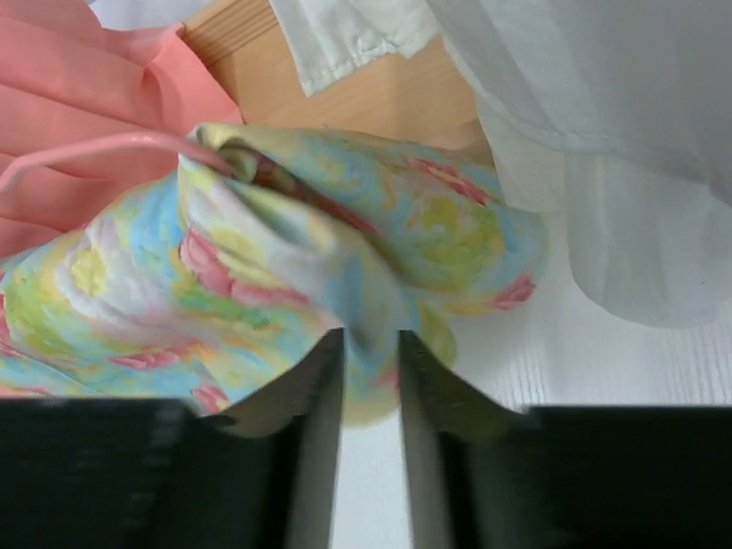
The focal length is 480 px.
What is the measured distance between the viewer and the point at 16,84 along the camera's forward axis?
0.345 m

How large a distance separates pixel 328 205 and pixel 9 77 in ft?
1.054

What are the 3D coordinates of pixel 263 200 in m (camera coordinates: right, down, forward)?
(-0.034, -0.026, 0.156)

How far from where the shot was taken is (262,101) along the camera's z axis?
438 mm

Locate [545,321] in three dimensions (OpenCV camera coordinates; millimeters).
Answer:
(115, 29, 301)

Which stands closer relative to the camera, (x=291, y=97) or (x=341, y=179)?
(x=341, y=179)

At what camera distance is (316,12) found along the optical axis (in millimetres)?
153

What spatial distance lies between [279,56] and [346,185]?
1.040 ft

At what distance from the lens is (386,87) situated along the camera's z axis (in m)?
0.378

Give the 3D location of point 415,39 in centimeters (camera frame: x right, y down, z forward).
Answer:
(1.7, -8.1, 15.7)

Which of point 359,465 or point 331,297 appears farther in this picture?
point 359,465

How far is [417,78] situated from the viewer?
0.365 m

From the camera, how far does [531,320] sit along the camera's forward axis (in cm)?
30.3

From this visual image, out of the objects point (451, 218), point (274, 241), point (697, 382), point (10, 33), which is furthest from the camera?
point (10, 33)

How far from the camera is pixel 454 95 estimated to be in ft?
1.140

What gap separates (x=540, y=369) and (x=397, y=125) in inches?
8.33

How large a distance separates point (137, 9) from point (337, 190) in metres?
0.533

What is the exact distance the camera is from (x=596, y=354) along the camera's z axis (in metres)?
0.290

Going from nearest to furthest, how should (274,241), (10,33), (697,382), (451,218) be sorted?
(274,241) < (451,218) < (697,382) < (10,33)

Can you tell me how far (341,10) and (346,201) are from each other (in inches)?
2.55

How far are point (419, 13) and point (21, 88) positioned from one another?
1.133 ft

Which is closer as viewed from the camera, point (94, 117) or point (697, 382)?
point (697, 382)

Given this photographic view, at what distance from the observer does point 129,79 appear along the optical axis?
0.416 m
